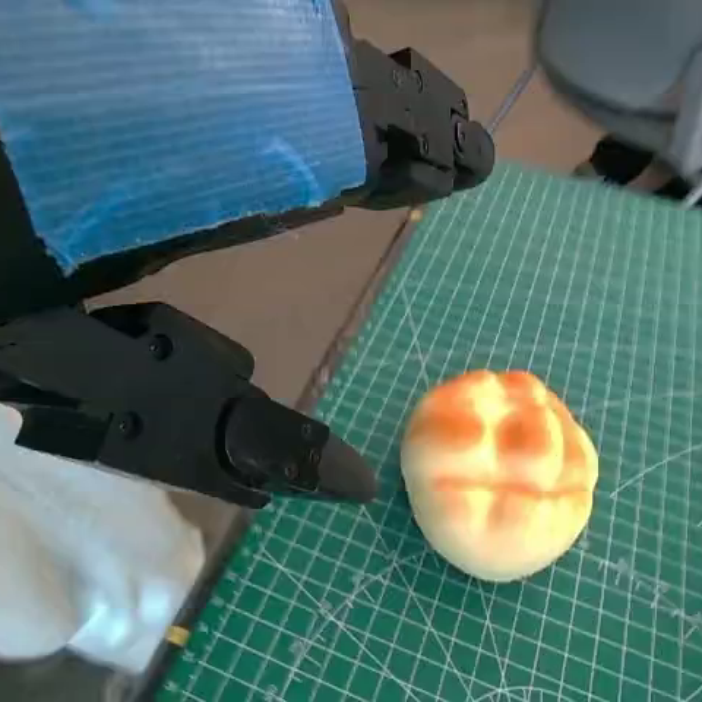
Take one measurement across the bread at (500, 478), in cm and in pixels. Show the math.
Physical size ≈ 6.7 cm
Endpoints: (431, 390), (560, 555)
Apparent size = √((560 - 431)² + (555 - 390)²) = 209 px
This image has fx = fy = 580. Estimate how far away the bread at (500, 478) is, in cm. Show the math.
Distance = focal length · physical size / apparent size = 580 · 6.7 / 209 = 18.6 cm
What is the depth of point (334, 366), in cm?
27.8
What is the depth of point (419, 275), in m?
0.320
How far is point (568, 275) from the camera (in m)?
0.327
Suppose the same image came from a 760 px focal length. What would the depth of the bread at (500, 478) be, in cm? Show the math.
Distance = focal length · physical size / apparent size = 760 · 6.7 / 209 = 24.4 cm
